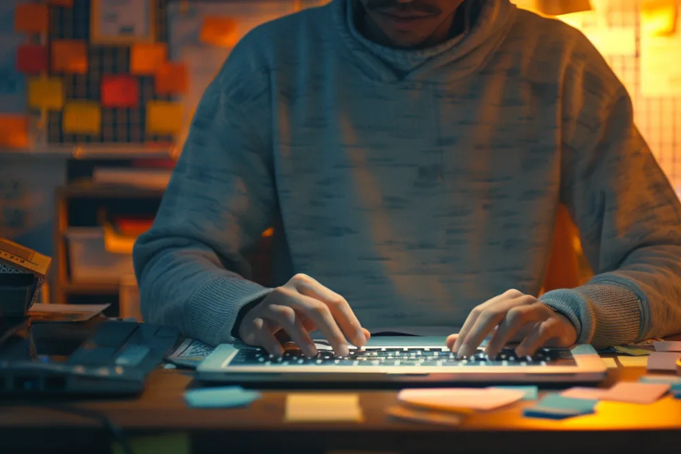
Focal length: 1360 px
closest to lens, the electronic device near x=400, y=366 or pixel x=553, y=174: the electronic device near x=400, y=366
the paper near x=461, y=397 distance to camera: 3 feet
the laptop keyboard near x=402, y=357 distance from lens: 4 feet
